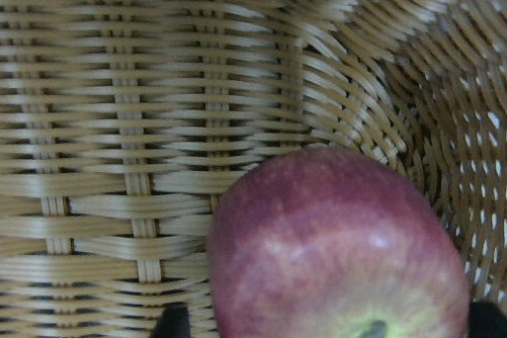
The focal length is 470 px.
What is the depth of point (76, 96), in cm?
16.9
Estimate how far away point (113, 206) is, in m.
0.177
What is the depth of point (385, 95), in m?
0.184
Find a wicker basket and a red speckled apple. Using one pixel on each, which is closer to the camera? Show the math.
Wicker basket: at (158, 48), depth ≈ 17.1 cm
Red speckled apple: at (340, 282), depth ≈ 11.9 cm
Comparison: 11.9 < 17.1
Answer: red speckled apple
